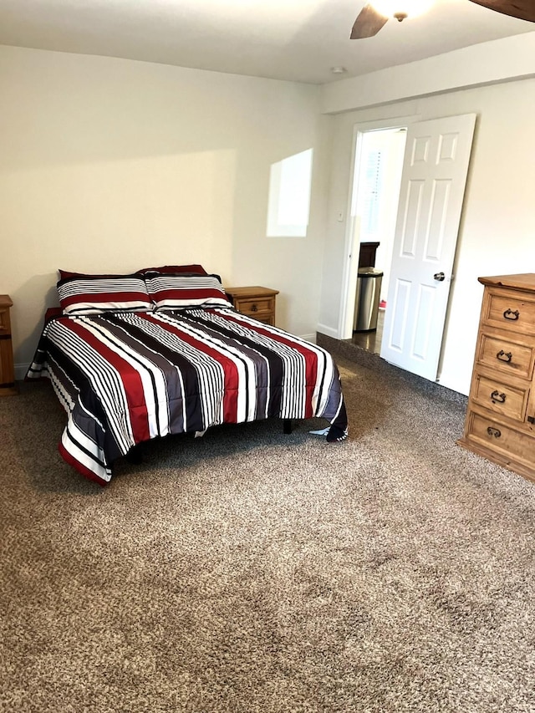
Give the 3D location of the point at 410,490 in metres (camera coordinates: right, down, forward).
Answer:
(0.76, 0.71, 3.02)

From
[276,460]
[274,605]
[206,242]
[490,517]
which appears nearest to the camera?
[274,605]

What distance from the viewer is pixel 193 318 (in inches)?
166

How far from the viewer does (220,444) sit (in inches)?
136

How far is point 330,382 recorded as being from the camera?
344 cm

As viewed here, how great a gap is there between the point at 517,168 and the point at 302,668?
3.27 m

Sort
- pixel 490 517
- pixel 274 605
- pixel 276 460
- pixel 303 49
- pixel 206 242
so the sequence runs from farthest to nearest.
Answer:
1. pixel 206 242
2. pixel 303 49
3. pixel 276 460
4. pixel 490 517
5. pixel 274 605

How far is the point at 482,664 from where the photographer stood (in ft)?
6.29

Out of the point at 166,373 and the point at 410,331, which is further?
the point at 410,331

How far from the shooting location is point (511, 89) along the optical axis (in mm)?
3641

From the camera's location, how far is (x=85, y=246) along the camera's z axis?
178 inches

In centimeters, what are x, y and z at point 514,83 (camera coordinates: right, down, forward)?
(158, -175, 362)

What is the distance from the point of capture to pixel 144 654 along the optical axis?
6.23ft

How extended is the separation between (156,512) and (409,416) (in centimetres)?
204

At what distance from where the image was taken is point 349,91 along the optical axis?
4840mm

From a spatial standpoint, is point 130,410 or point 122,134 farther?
point 122,134

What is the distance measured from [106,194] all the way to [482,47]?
2891 mm

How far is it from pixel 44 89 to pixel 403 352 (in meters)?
3.39

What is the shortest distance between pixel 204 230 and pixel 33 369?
6.14ft

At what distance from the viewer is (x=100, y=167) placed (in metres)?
4.45

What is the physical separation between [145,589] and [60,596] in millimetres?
316

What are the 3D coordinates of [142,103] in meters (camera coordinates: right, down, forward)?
(-0.99, -2.01, 4.48)
